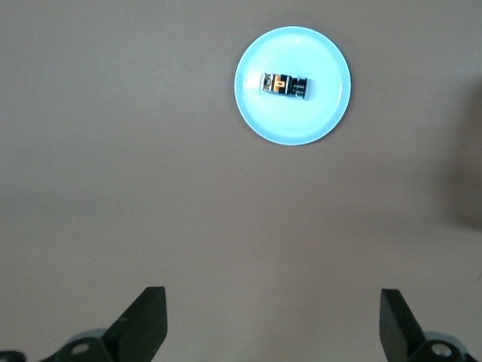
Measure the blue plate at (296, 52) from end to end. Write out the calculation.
True size ≈ 18.5 cm
Edge pixels: (292, 26), (292, 144)
Size in pixels = 144 − 26 = 118 px
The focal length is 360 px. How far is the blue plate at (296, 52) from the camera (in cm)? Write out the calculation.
Depth = focal length × true size / size in pixels = 360 × 18.5 / 118 = 56.4 cm
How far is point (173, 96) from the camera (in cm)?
60.5
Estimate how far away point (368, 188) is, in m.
0.614
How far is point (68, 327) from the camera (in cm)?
68.3
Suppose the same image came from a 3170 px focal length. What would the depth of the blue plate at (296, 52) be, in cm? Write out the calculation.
Depth = focal length × true size / size in pixels = 3170 × 18.5 / 118 = 497.0 cm
